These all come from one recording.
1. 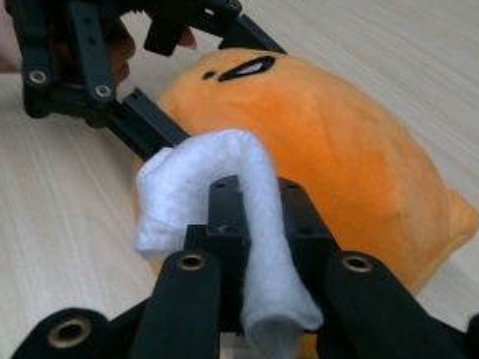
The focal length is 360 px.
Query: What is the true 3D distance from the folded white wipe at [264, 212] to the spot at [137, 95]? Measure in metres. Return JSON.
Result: {"estimate_m": 0.079}
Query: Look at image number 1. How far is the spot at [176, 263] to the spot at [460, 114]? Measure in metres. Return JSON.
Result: {"estimate_m": 0.273}
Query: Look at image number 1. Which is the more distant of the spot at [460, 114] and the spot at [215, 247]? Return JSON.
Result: {"estimate": "spot at [460, 114]"}
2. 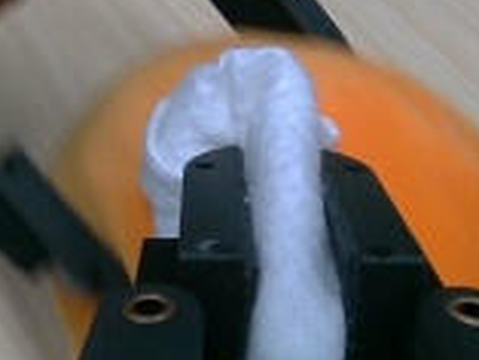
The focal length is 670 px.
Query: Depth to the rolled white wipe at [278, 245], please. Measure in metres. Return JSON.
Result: {"estimate_m": 0.083}
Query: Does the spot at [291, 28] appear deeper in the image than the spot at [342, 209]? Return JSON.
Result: {"estimate": true}
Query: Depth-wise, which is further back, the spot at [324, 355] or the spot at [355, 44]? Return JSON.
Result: {"estimate": "spot at [355, 44]"}
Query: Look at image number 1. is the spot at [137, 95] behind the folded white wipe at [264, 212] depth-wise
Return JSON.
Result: {"estimate": true}
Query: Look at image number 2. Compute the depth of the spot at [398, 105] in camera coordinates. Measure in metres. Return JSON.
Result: {"estimate_m": 0.123}
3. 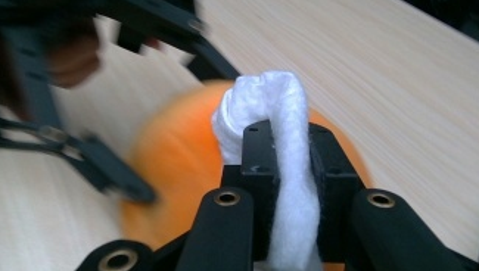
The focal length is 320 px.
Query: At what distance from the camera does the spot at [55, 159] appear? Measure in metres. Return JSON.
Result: {"estimate_m": 0.255}
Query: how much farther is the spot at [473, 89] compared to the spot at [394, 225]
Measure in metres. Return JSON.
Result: {"estimate_m": 0.311}
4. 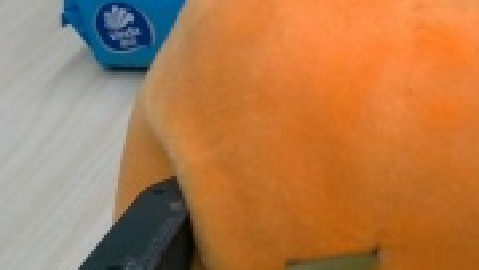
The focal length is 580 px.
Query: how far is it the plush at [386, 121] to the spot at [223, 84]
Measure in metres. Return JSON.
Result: {"estimate_m": 0.023}
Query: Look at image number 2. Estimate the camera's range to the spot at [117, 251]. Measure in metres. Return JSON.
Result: {"estimate_m": 0.114}
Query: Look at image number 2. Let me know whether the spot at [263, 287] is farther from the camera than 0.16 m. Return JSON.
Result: {"estimate": false}
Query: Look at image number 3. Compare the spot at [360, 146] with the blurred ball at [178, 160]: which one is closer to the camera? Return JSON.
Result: {"estimate": "blurred ball at [178, 160]"}
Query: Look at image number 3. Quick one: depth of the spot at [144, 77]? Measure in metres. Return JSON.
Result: {"estimate_m": 0.327}
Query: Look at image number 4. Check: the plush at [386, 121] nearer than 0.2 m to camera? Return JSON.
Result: {"estimate": true}
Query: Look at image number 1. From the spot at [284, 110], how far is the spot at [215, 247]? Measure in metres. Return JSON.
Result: {"estimate_m": 0.071}
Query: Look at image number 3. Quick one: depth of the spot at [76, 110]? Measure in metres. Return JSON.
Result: {"estimate_m": 0.291}
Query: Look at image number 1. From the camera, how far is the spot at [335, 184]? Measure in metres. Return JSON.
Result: {"estimate_m": 0.107}
